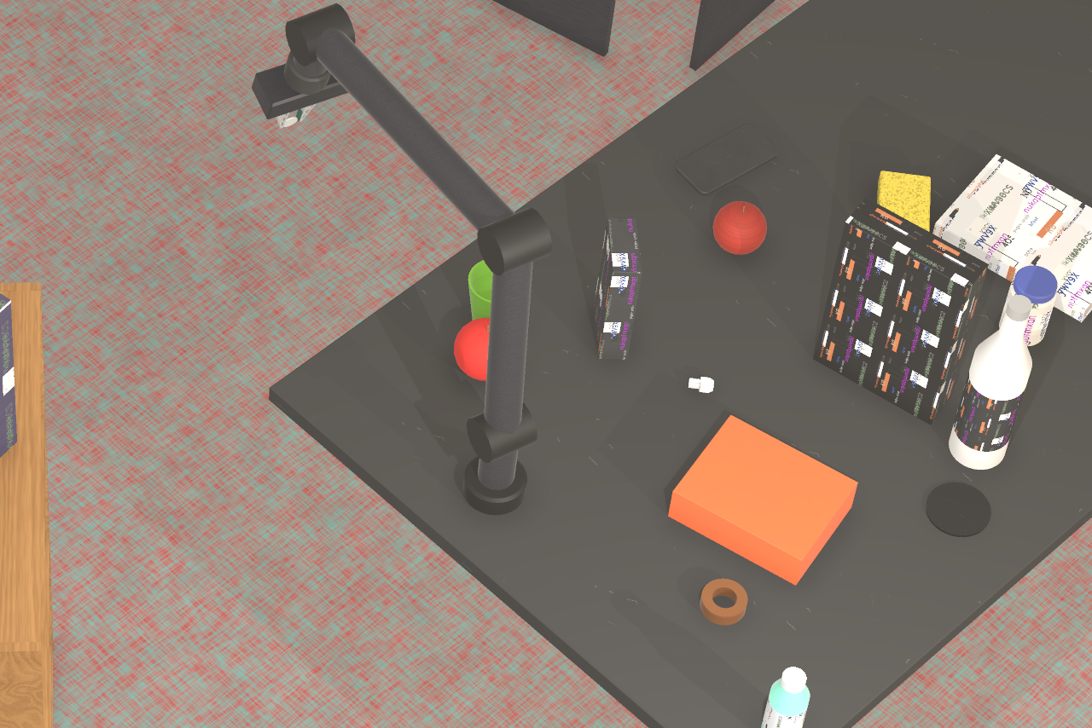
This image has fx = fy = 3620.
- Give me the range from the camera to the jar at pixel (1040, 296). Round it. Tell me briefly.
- The jar at pixel (1040, 296) lies at roughly 4.8 m from the camera.
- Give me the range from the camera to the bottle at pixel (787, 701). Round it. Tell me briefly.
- The bottle at pixel (787, 701) lies at roughly 4.4 m from the camera.
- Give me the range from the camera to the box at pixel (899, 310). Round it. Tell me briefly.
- The box at pixel (899, 310) lies at roughly 4.7 m from the camera.
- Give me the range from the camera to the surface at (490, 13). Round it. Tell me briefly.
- The surface at (490, 13) lies at roughly 6.5 m from the camera.
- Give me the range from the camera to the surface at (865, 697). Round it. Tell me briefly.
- The surface at (865, 697) lies at roughly 4.5 m from the camera.
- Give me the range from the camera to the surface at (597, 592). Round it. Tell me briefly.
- The surface at (597, 592) lies at roughly 4.6 m from the camera.
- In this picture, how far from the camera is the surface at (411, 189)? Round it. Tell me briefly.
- The distance between the lens and the surface at (411, 189) is 6.2 m.
